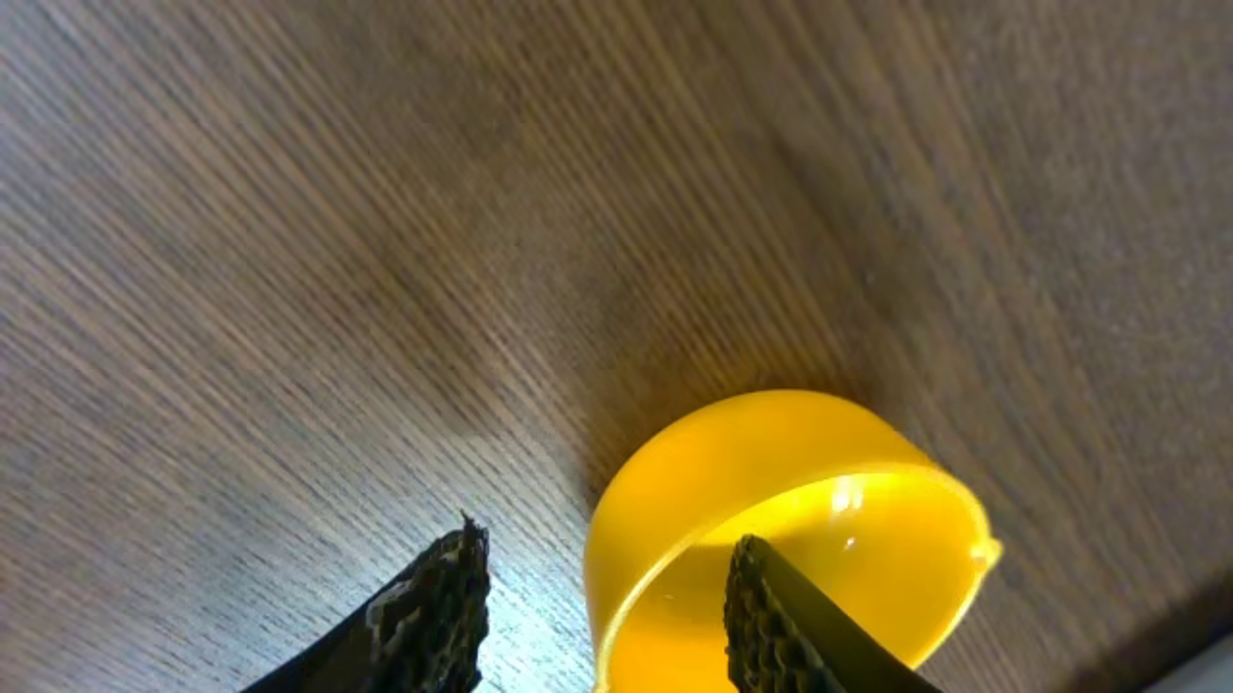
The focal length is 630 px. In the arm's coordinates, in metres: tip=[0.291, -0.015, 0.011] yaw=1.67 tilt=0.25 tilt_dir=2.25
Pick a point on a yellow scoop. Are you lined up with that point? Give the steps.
Yellow scoop: at (812, 480)
Where the gripper would land: (610, 565)
Offset right in the image ≈ 0.028 m
Offset up in the image ≈ 0.016 m
Image right, in the arm's axes = (cos(yaw), sin(yaw)) = (cos(1.67), sin(1.67)) = (-0.099, 0.995)
Image up, in the arm's axes = (-sin(yaw), cos(yaw)) = (-0.995, -0.099)
Move = offset right * image right + offset up * image up = 0.028 * (-0.099, 0.995) + 0.016 * (-0.995, -0.099) = (-0.019, 0.026) m
New position = tip + move = (0.291, -0.015) + (-0.019, 0.026) = (0.272, 0.011) m
Distance to move = sqrt((-0.019)^2 + 0.026^2) = 0.032 m
Lined up (within 0.02 m)? 0.032 >= 0.02, so no
